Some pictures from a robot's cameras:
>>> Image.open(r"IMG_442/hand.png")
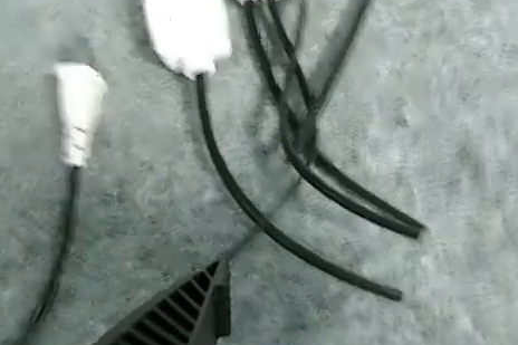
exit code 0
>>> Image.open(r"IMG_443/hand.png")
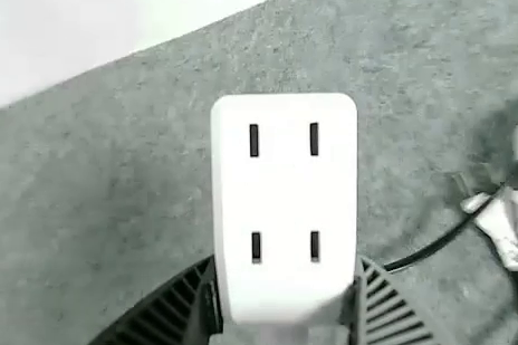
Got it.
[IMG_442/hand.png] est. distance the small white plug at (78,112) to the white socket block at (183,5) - 5.9 cm
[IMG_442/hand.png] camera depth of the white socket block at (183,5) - 19.9 cm
